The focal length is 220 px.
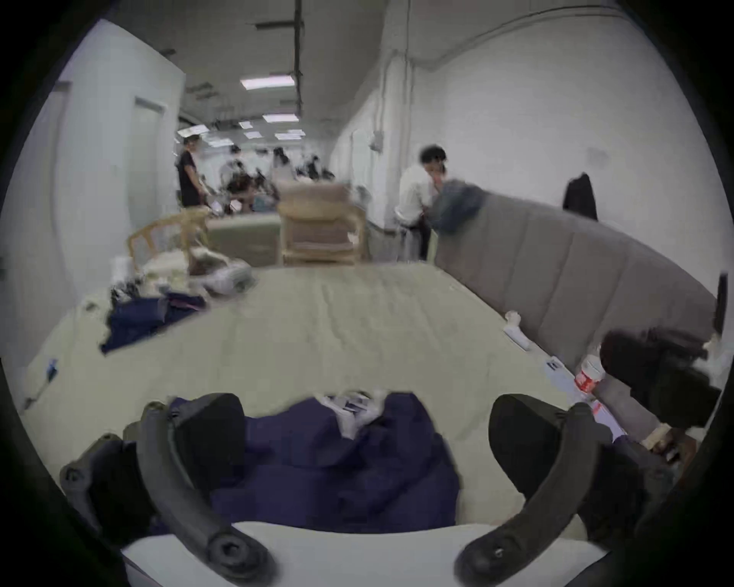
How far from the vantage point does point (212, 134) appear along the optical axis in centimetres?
472.2

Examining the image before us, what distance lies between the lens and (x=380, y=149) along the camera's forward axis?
3264mm

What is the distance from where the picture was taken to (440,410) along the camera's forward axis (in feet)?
1.108

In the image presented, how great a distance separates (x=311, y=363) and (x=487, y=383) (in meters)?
0.373

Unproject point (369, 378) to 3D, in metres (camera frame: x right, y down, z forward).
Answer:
(0.004, 0.162, 0.399)

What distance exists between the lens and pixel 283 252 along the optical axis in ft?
4.499

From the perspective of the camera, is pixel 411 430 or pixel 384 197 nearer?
pixel 411 430

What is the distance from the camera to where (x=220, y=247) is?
5.369 feet

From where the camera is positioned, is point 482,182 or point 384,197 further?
point 384,197

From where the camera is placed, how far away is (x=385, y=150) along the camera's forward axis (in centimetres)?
312.4

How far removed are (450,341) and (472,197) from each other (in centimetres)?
53.5

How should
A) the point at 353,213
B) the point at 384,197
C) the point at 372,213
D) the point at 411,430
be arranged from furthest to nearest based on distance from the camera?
the point at 372,213 > the point at 384,197 > the point at 353,213 > the point at 411,430

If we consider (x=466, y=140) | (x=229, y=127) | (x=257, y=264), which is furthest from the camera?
(x=229, y=127)

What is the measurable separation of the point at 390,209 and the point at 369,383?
346.4cm

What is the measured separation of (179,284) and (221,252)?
117.3 cm

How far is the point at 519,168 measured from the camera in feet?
4.943

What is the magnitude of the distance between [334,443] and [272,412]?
0.461 ft

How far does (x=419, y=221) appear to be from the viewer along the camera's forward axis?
1889mm

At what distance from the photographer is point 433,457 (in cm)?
22.2

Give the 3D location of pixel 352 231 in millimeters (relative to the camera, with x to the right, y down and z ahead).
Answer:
(-94, -402, 1348)

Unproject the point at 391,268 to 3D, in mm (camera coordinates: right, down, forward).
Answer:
(105, -111, 937)

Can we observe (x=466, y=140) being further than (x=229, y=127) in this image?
No

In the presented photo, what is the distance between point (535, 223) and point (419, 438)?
0.615 meters
